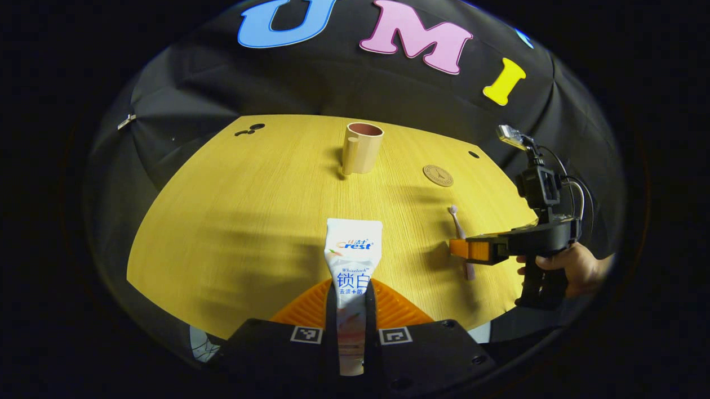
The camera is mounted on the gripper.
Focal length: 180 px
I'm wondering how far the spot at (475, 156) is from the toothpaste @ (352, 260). Approximately 74.6 cm.
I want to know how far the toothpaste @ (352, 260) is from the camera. Approximately 13.1 cm.
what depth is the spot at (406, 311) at Approximately 8.6 cm.
